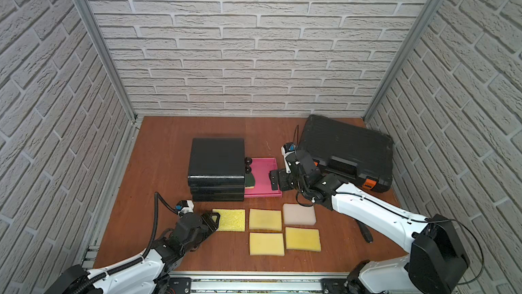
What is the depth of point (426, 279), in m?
0.439
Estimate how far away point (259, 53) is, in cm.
101.7
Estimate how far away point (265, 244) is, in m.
0.838
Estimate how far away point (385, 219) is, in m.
0.487
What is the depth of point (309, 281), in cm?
79.4
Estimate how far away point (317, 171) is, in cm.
65.8
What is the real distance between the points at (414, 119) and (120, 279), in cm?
107.6
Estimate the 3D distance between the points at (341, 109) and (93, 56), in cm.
112.9
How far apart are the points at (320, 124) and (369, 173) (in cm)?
29.4
